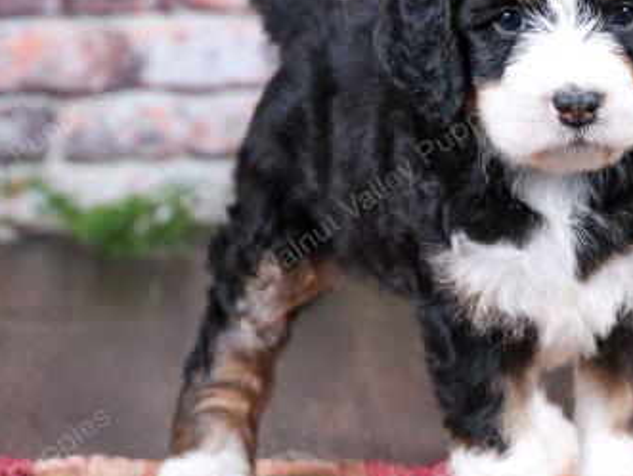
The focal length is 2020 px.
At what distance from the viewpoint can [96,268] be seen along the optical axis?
5.17 m

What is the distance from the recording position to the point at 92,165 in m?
5.41

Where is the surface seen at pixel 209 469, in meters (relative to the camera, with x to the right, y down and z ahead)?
(-0.18, 0.39, 3.40)

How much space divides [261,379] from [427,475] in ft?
1.14

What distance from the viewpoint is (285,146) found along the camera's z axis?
3364mm

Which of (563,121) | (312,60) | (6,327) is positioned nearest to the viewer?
(563,121)

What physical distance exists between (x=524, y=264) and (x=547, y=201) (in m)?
0.10

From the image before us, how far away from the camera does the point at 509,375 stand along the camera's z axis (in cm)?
296

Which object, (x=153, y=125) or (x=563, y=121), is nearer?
(x=563, y=121)

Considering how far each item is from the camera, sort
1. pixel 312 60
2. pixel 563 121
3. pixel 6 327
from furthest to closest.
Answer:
pixel 6 327
pixel 312 60
pixel 563 121

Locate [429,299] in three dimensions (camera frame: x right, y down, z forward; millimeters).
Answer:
(167, 91, 2989)

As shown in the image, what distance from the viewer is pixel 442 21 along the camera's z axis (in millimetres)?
2879

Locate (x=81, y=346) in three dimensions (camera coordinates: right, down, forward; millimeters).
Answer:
(-521, 241, 4514)

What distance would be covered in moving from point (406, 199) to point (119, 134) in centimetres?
247

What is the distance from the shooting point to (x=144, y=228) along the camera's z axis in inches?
210

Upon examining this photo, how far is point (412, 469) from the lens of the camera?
3.59m

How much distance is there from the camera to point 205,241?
17.6 feet

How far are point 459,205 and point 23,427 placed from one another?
52.0 inches

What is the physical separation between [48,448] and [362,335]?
1.02 metres

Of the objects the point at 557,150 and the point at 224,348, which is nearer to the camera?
the point at 557,150

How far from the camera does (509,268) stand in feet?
9.59

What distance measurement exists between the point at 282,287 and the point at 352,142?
34 centimetres

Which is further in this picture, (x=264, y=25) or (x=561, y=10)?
(x=264, y=25)
